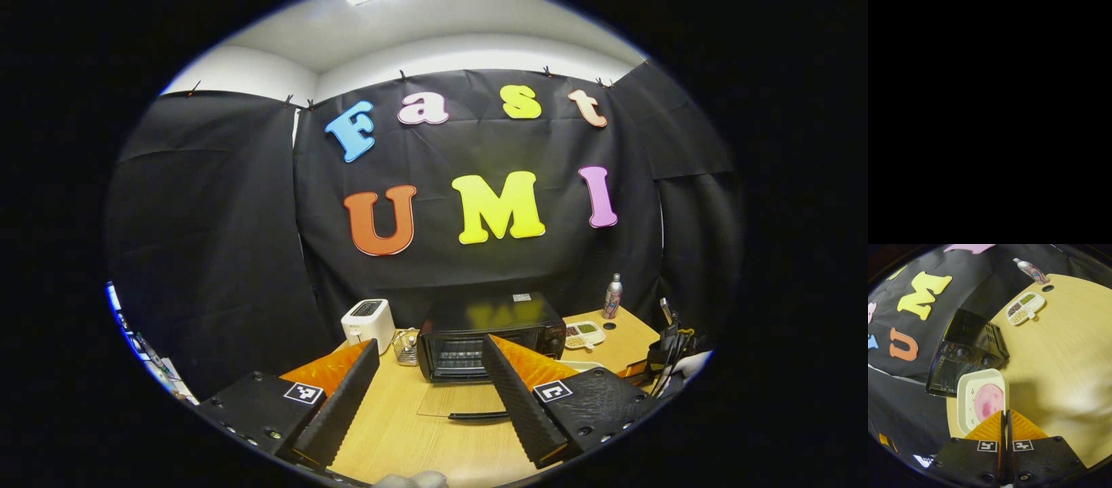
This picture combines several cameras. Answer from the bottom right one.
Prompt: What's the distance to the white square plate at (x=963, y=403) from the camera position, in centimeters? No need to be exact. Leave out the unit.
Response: 24

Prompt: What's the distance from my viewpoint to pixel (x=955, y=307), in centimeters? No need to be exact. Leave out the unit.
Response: 52

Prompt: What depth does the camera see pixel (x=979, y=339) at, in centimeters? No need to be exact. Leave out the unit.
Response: 27

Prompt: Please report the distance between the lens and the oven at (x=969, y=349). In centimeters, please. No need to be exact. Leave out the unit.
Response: 24

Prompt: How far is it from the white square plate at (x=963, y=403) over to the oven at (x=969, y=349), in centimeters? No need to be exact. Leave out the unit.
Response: 14

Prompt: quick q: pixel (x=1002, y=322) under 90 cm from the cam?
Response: Yes

